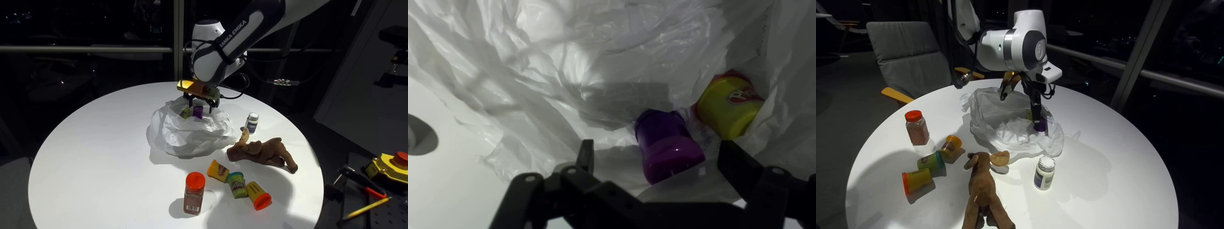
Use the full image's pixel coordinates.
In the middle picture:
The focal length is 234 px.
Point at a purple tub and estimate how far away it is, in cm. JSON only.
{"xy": [667, 146], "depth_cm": 15.6}
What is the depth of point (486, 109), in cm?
18.7
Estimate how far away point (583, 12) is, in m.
0.157
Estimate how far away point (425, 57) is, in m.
0.165
